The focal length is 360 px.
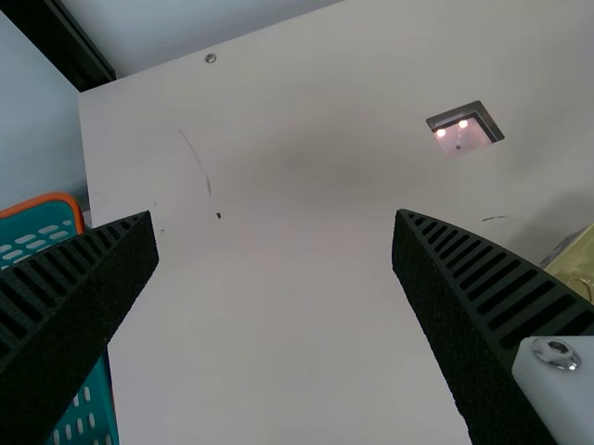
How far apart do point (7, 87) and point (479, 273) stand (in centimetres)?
57.5

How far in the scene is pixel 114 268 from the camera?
0.100m

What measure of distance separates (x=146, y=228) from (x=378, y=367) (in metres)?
0.236

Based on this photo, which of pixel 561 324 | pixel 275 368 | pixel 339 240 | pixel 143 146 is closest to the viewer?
pixel 561 324

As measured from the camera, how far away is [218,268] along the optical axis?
13.17 inches

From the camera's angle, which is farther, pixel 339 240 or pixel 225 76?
pixel 225 76

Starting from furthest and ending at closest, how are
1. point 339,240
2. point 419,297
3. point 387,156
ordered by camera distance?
1. point 387,156
2. point 339,240
3. point 419,297

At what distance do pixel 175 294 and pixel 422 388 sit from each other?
8.82 inches

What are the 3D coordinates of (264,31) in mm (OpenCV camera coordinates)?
(-39, -225, 438)

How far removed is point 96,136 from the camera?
0.408 meters

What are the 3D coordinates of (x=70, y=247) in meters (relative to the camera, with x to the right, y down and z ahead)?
(-0.061, 0.008, 0.097)

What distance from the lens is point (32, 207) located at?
43.9cm

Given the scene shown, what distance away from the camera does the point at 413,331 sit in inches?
11.67

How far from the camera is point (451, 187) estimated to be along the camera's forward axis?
1.110ft

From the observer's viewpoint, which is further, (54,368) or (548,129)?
(548,129)

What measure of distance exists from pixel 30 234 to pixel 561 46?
26.40 inches

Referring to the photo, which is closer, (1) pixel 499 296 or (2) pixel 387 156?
(1) pixel 499 296

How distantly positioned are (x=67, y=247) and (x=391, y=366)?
0.261 meters

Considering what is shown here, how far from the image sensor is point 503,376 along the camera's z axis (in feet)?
0.212

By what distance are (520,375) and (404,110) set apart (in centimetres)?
34.9

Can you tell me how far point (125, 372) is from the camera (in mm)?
310

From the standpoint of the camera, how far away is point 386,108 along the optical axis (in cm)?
37.8

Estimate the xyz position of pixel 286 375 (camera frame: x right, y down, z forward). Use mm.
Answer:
(-9, 130, 295)
